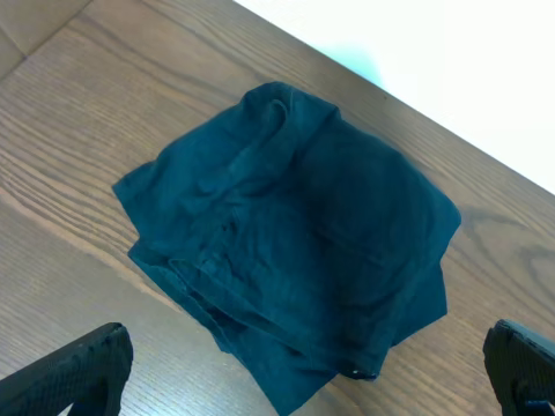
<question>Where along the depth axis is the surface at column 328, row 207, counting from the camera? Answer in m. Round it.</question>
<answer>0.38 meters or so.</answer>
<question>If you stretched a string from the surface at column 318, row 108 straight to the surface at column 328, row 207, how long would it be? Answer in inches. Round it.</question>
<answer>Around 4 inches.</answer>
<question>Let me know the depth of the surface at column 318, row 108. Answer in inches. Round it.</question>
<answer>I'd say 16 inches.</answer>
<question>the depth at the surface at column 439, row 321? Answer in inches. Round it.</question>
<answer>I'd estimate 15 inches.</answer>
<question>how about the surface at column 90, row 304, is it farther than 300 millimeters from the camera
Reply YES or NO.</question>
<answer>YES</answer>
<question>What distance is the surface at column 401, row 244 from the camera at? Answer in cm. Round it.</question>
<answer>Estimated at 36 centimeters.</answer>
